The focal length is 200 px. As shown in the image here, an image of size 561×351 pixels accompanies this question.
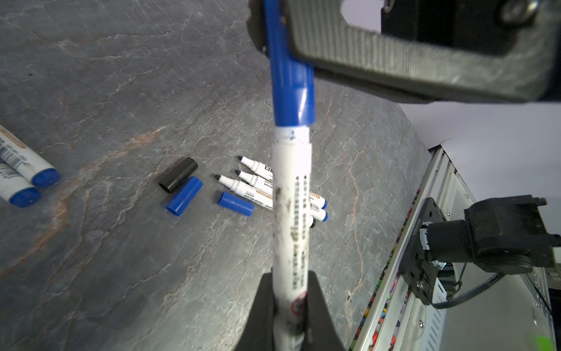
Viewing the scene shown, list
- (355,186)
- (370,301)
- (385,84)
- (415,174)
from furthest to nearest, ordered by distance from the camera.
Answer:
(415,174) → (355,186) → (370,301) → (385,84)

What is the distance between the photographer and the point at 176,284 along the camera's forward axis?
162 millimetres

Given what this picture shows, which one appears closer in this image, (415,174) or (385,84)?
(385,84)

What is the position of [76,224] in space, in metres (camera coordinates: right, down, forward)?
(-0.151, 0.036, 0.144)

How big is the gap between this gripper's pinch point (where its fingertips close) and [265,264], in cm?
11.6

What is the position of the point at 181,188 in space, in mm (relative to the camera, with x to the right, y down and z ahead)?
(-97, 14, 184)

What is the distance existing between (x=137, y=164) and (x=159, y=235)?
0.062 m

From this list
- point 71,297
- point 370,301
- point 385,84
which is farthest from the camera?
point 370,301

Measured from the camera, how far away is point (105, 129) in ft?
0.558

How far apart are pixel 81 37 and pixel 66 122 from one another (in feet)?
0.276

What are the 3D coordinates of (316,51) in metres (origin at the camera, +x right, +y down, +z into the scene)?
(0.009, -0.030, 0.053)

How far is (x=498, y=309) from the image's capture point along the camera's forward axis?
41.9 centimetres

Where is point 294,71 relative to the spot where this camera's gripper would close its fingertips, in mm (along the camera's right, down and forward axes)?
(4, -77, -40)

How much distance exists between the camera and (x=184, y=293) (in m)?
0.163

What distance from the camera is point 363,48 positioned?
54 mm

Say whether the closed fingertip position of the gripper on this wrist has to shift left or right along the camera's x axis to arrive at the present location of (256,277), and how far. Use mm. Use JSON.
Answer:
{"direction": "left", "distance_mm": 27}

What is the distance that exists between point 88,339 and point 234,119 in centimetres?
20.8

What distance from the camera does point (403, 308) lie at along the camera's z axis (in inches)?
11.43

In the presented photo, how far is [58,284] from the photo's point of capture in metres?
0.131

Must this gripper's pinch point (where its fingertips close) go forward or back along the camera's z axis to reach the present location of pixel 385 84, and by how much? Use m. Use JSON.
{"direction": "back", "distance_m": 0.032}

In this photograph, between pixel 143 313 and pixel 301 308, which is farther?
pixel 143 313

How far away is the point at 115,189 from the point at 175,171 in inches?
1.78

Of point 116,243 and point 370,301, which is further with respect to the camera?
point 370,301

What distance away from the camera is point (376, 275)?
27.7 centimetres

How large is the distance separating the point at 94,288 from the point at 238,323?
111 mm

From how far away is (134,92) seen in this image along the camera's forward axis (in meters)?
0.191
